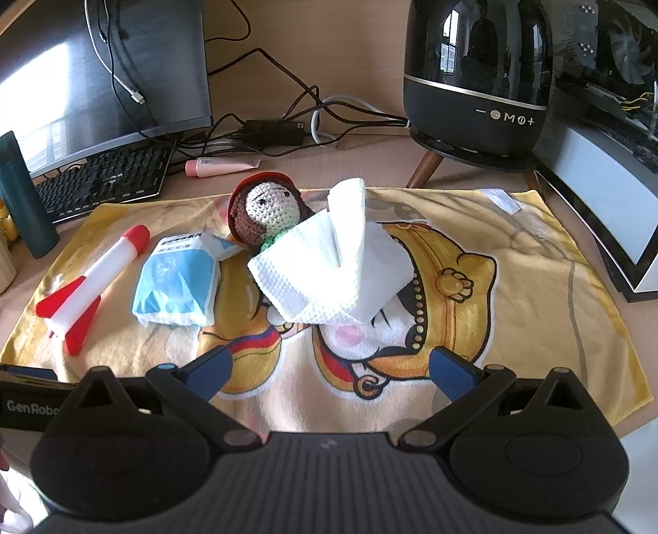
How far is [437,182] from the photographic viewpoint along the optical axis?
391 millimetres

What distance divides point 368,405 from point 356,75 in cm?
51.8

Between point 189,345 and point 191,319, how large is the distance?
0.03m

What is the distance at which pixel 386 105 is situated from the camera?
0.49 metres

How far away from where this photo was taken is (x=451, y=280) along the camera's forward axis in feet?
0.85

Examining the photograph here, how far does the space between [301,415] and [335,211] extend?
0.14 metres

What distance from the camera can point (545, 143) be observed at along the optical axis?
37.1 cm

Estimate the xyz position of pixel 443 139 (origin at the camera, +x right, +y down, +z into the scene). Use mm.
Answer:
(141, -167, 329)

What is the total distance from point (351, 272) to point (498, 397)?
0.461 ft

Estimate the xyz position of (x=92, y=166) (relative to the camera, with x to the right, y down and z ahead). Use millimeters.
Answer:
(-450, -209, 427)

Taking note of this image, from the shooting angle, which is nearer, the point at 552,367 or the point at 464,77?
the point at 552,367

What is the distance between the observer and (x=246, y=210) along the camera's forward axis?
25.6cm

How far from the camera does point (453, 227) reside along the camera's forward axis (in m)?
0.32

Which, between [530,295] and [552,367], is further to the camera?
[530,295]

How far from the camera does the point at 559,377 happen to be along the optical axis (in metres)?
0.07

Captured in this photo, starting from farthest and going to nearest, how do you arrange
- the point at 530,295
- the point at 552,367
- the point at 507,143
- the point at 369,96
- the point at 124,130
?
1. the point at 369,96
2. the point at 124,130
3. the point at 507,143
4. the point at 530,295
5. the point at 552,367

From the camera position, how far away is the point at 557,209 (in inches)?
13.25

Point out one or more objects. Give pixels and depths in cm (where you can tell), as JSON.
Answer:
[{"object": "glossy black appliance", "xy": [477, 70], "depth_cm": 25.2}, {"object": "dark teal flask", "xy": [25, 201]}, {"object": "yellow printed towel", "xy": [514, 288], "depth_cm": 24.7}, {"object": "crocheted doll", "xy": [269, 210], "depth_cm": 25.3}, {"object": "table", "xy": [370, 164], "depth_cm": 43.7}, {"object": "monitor", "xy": [151, 58], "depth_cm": 30.4}]
